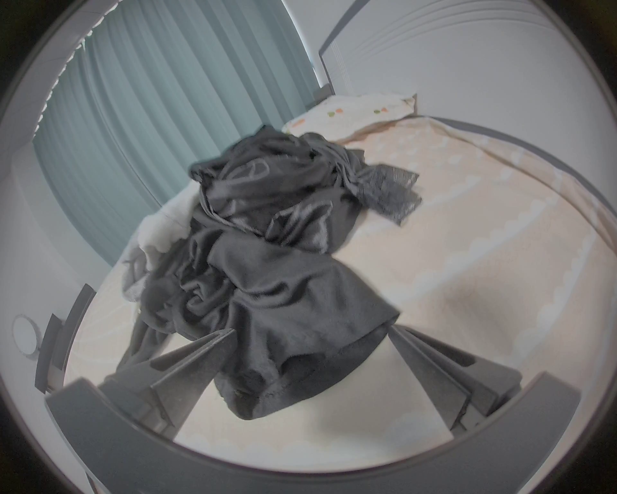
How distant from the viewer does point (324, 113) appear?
0.403 metres

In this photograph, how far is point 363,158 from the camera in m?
0.270

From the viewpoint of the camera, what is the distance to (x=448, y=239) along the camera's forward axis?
118mm

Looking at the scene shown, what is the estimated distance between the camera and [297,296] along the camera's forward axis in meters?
0.116

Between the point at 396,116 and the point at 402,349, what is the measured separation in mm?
532

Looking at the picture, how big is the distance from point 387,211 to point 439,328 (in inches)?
4.57

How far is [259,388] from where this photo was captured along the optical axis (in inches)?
3.35

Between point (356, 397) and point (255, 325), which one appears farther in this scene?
point (255, 325)

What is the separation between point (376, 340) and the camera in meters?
0.089

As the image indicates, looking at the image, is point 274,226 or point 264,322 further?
point 274,226

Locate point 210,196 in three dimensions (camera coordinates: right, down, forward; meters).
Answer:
(-0.099, -0.051, 0.152)

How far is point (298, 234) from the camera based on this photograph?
0.507ft

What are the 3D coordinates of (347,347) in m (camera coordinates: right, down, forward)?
(0.023, 0.059, 0.088)

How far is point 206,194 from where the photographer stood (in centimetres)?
15.6

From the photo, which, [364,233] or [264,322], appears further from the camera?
[364,233]

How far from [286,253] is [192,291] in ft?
0.369

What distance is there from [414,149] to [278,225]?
0.298m

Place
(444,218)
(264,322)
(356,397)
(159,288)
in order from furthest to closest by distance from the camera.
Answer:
(159,288) → (444,218) → (264,322) → (356,397)

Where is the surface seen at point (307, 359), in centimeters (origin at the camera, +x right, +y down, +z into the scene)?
(0.0, 6.8, 9.0)

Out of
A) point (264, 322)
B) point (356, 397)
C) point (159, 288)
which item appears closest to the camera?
point (356, 397)

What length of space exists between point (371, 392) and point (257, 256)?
12.5 cm

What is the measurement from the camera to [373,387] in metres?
0.073

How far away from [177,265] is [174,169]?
1.530 meters
